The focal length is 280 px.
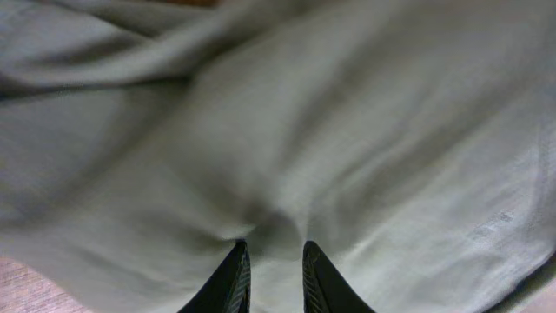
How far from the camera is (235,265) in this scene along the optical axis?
7.5cm

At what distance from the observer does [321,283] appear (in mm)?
66
